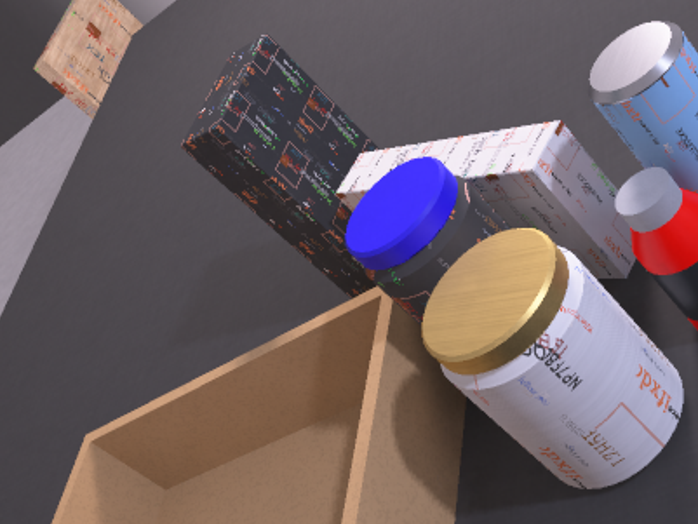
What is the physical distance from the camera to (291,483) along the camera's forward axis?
2.383 feet

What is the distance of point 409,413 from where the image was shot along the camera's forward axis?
0.61 metres

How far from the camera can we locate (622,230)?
623 mm

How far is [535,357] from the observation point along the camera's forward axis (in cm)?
47.5

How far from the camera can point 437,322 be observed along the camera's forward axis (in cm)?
51.1

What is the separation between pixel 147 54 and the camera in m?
1.75

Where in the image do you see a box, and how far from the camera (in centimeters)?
(284, 154), 74.8 centimeters

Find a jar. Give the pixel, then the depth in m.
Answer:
(552,359), 0.475 m

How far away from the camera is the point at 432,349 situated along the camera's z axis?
1.642ft

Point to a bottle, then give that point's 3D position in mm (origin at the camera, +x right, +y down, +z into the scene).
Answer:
(691, 255), at (165, -4, 508)

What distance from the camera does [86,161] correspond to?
1.60 meters
